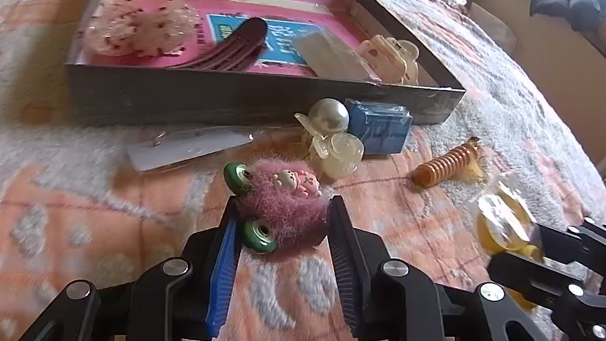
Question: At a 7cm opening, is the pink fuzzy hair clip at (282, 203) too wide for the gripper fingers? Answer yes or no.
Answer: No.

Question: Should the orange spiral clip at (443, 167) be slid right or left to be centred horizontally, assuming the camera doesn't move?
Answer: Left.

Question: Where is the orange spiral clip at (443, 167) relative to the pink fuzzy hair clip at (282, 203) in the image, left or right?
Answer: Right.

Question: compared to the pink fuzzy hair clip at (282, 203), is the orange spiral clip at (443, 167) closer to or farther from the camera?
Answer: Farther.

